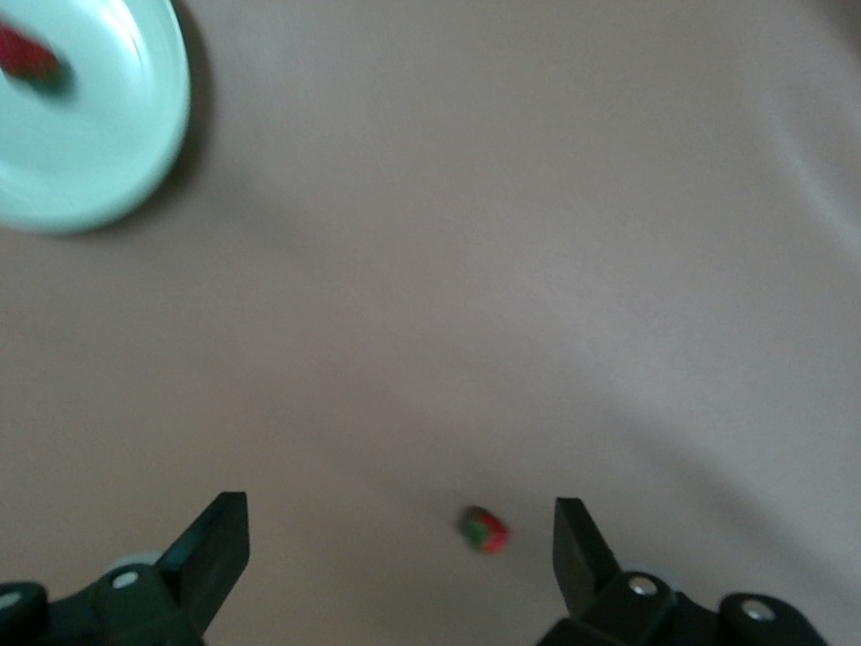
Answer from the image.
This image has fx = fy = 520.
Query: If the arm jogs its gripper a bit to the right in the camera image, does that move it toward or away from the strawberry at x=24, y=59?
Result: away from
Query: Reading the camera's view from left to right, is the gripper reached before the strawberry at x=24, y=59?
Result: no
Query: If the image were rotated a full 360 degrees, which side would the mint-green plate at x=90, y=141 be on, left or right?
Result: left
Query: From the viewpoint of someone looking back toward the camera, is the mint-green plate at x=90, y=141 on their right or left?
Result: right
